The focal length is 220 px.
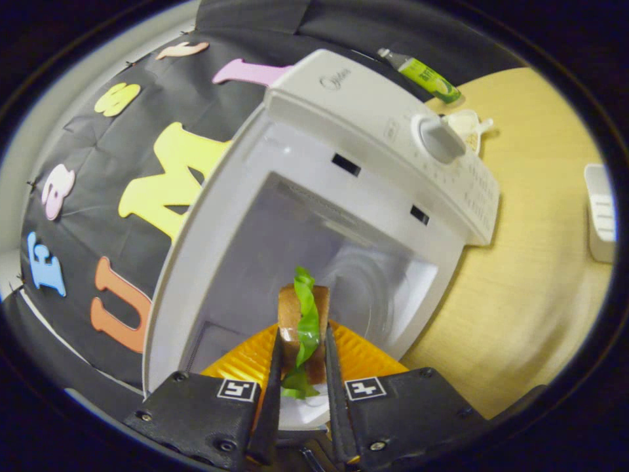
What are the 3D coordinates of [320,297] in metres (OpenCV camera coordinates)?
(0.005, 0.046, 0.133)

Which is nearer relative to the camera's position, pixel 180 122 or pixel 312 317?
pixel 312 317

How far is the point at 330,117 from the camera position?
10.5 cm

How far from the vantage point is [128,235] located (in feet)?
1.324

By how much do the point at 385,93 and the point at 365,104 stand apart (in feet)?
0.099

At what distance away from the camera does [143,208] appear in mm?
421

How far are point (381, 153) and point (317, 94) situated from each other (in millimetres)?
58

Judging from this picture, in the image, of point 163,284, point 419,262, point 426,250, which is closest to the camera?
point 163,284

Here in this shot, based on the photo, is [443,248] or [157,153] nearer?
[443,248]

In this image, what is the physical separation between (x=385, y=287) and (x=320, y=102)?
0.217 meters

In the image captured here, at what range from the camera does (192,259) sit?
114mm

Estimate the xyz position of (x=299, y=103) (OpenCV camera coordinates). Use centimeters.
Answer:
(-0.7, -8.7, 9.9)

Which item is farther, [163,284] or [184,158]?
[184,158]

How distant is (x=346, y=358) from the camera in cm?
8.8

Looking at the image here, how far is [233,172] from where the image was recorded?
4.68 inches

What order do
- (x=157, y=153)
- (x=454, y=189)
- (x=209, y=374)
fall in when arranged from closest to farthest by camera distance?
1. (x=209, y=374)
2. (x=454, y=189)
3. (x=157, y=153)

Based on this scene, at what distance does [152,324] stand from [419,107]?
0.279 metres

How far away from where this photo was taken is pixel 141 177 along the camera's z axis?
1.375 feet

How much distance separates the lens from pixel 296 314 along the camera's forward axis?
12.2 cm

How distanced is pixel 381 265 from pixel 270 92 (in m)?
0.242

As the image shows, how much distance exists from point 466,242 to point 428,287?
0.074m

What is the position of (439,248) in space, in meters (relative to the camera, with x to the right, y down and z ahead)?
(0.122, 0.013, 0.178)

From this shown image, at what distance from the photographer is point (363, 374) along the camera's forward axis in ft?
0.239
